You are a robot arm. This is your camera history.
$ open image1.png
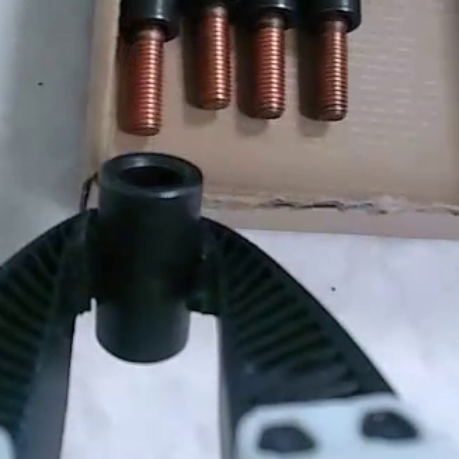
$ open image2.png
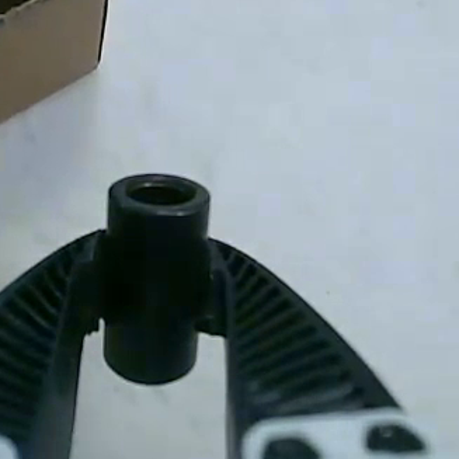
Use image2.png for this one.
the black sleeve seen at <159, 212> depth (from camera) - 0.117 meters
